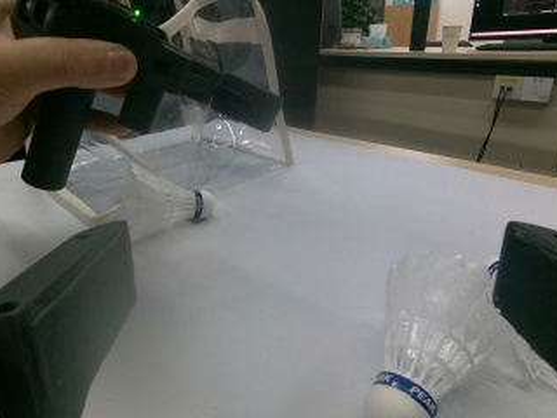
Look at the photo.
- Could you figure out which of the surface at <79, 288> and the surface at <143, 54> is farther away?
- The surface at <143, 54>.
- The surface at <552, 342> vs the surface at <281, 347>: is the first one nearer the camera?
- Yes.
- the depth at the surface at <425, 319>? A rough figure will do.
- ~161 mm.
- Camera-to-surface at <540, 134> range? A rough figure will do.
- ~1276 mm.
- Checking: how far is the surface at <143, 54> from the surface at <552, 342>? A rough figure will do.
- ~192 mm.
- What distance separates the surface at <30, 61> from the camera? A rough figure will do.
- ~163 mm.
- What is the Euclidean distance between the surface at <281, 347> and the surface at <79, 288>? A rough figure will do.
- ~155 mm.
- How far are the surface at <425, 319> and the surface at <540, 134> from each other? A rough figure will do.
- ~1422 mm.
